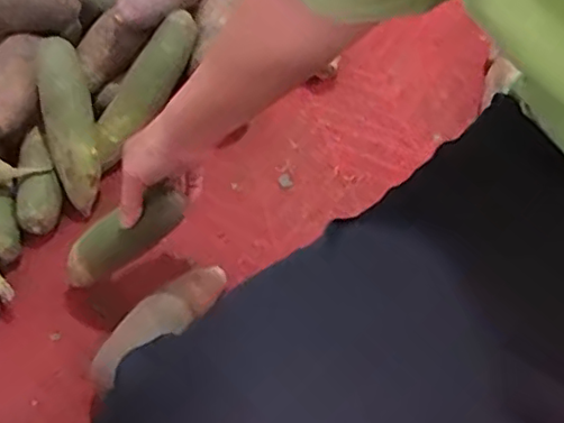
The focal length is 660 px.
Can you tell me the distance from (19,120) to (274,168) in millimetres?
318

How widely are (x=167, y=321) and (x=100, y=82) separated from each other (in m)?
0.361

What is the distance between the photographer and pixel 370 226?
10.78 inches

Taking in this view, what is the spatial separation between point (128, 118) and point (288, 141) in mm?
204

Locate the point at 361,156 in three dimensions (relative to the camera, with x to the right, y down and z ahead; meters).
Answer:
(0.101, -0.070, 0.850)

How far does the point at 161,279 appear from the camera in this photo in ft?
2.409

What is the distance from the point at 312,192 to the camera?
806mm

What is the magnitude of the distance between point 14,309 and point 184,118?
0.333 meters

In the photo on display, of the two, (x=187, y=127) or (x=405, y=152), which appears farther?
(x=405, y=152)

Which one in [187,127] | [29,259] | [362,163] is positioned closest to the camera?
[187,127]

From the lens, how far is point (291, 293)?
0.249 metres

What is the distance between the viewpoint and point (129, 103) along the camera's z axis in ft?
2.664

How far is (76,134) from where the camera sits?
773 millimetres

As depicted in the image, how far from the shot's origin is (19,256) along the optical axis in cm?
75.0

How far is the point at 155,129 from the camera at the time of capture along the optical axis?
1.886ft

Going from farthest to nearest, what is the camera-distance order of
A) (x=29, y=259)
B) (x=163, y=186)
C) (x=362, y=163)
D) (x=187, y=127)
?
(x=362, y=163) > (x=29, y=259) > (x=163, y=186) > (x=187, y=127)

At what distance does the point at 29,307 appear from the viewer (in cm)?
72.4

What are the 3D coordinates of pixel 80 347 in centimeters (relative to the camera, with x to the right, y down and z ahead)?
(-21.3, 14.4, 68.3)

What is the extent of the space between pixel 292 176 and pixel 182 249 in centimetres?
16.9

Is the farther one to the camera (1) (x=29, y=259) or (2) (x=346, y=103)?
(2) (x=346, y=103)

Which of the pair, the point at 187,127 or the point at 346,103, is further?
the point at 346,103

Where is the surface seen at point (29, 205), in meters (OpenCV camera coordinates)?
(-0.293, -0.006, 0.756)

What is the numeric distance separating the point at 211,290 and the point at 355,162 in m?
0.268
